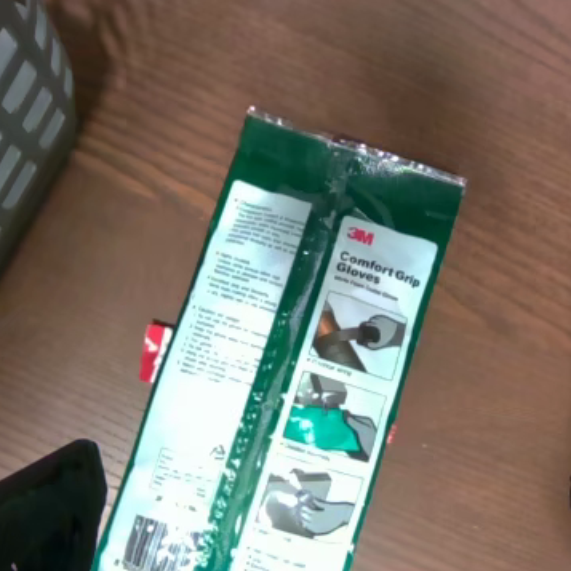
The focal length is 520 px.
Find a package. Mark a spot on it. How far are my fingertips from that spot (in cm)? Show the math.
Where the fingertips would meet: at (330, 471), depth: about 9.5 cm
Package: at (247, 487), depth: about 28.5 cm
Ahead = object depth - fingertip depth = 28.5 - 9.5 = 19.0 cm
Right of the fingertips: about -4.8 cm
Down from the fingertips: about 7.6 cm
Distance = sqrt(ahead^2 + right^2 + down^2) = sqrt(19.0^2 + (-4.8)^2 + 7.6^2) = 21.0 cm
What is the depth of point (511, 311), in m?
0.339
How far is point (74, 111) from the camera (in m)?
0.304
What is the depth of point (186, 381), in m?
0.291
